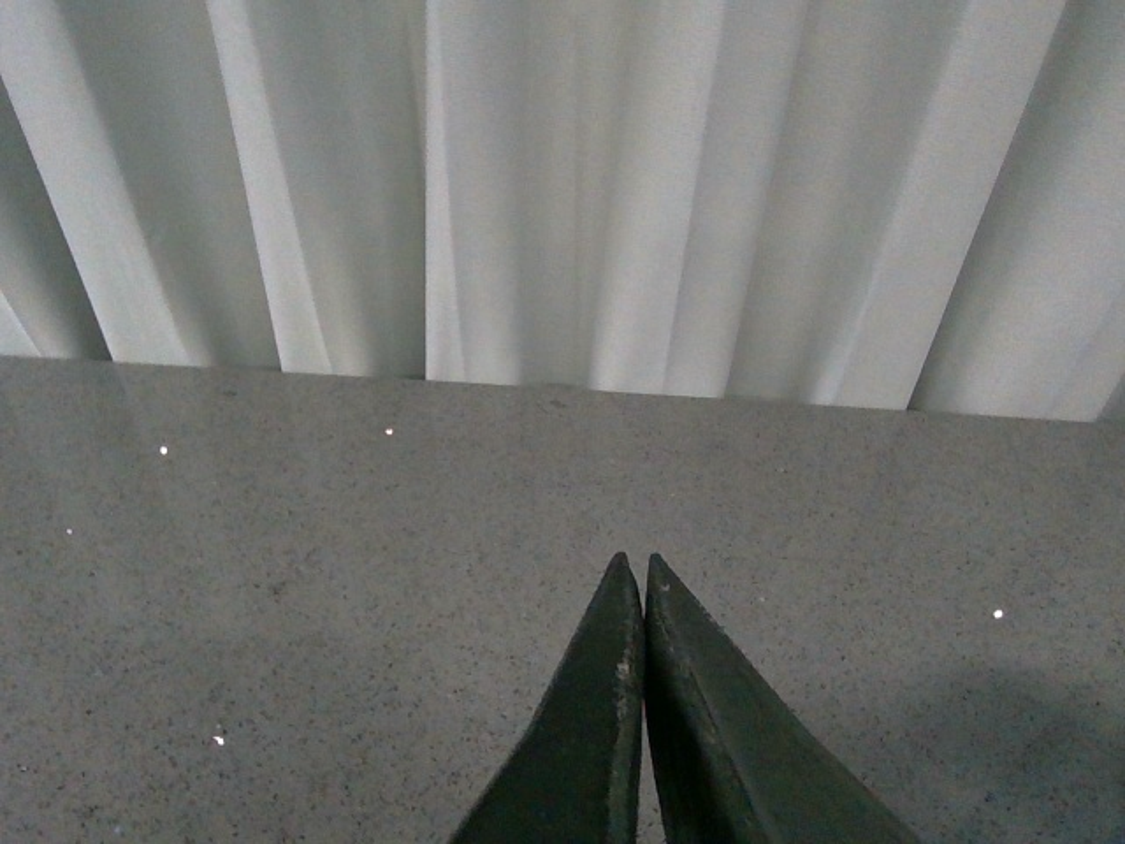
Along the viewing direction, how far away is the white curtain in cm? 53.0
